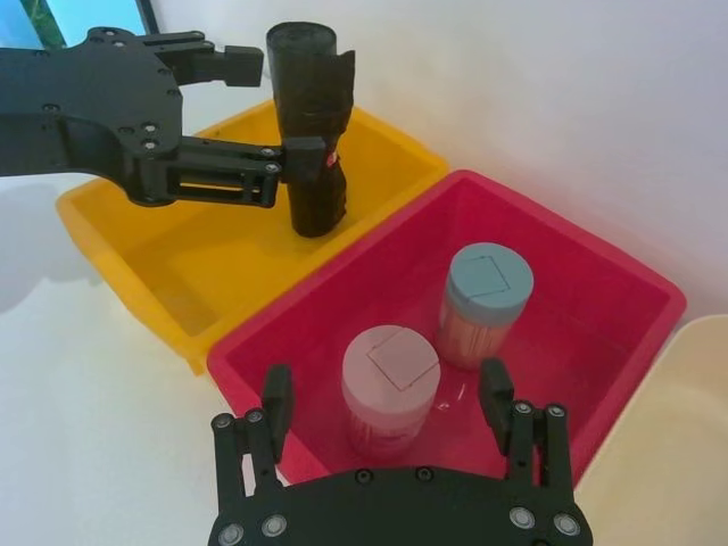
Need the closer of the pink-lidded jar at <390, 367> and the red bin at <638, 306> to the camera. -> pink-lidded jar
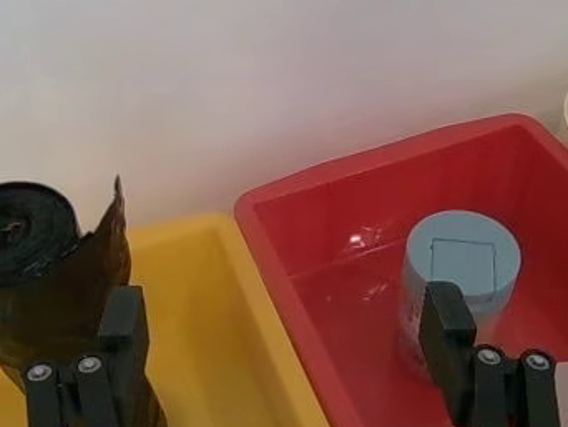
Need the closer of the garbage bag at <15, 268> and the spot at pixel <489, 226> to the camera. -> garbage bag at <15, 268>
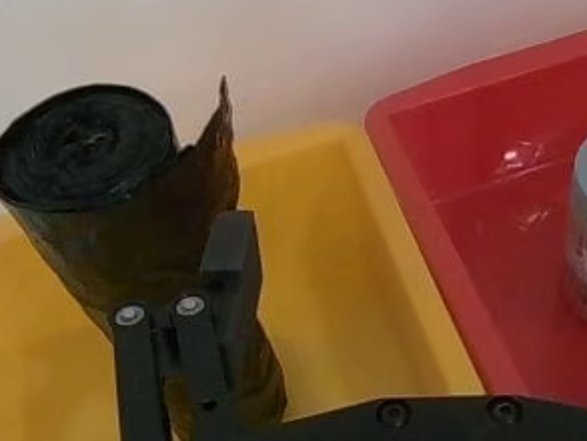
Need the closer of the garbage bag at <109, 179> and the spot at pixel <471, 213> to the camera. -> garbage bag at <109, 179>
